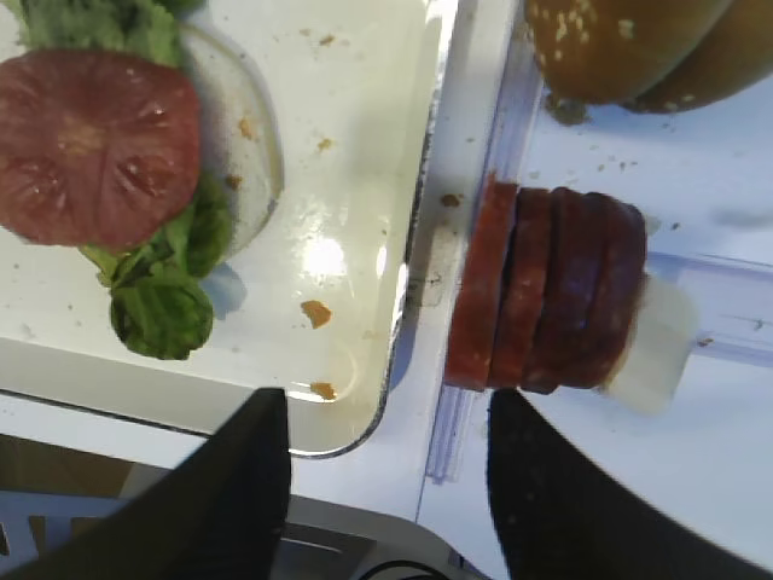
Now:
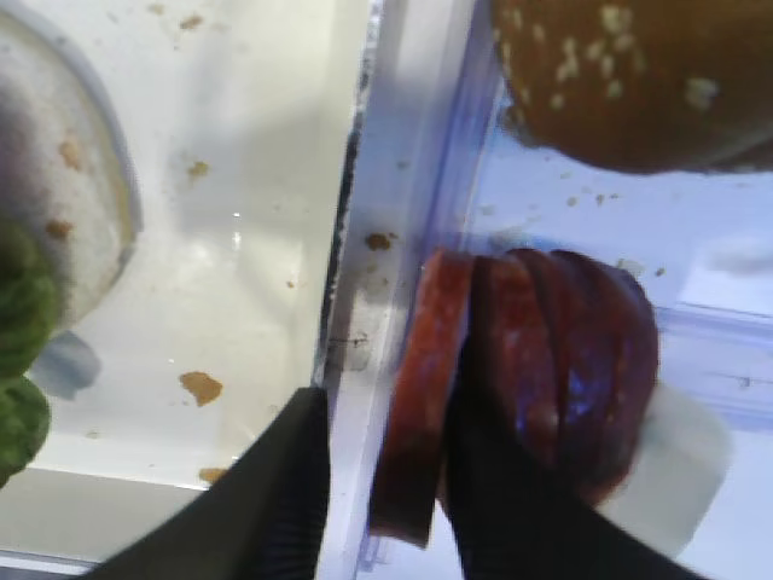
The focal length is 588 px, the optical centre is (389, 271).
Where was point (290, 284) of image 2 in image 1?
[384, 232]
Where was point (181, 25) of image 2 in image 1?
[320, 43]
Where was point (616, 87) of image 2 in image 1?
[585, 35]
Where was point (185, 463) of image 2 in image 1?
[300, 375]
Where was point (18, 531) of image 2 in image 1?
[179, 413]
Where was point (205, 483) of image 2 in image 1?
[314, 395]
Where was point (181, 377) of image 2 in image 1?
[302, 304]
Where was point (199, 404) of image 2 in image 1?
[314, 326]
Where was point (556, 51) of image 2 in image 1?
[554, 22]
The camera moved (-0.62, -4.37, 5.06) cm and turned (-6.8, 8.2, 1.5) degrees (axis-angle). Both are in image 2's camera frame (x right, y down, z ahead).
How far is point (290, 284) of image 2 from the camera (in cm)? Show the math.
Same point in image 1: (384, 232)
Lens distortion: small
Corrected for the turn = (384, 232) rotated by (6.8, -8.2, -1.5) degrees = (296, 161)
Disparity in y = 161 - 284 = -123 px
Pixels from centre = 161 - 271 = -110 px
Depth = (focal length * move down - pixels from centre * move ahead) / disparity = (588 * (-4.37) - (-110) * 5.06) / (-123) = (-2569.56 - (-556.6)) / (-123) = -2012.96 / (-123) = 16.4 cm
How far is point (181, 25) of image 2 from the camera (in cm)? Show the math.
Same point in image 1: (320, 43)
Lens distortion: small
Corrected for the turn = (320, 43) rotated by (6.8, -8.2, -1.5) degrees = (218, -47)
Disparity in y = -47 - 25 = -72 px
Pixels from centre = -47 - 271 = -318 px
Depth = (focal length * move down - pixels from centre * move ahead) / disparity = (588 * (-4.37) - (-318) * 5.06) / (-72) = (-2569.56 - (-1609.08)) / (-72) = -960.48 / (-72) = 13.3 cm
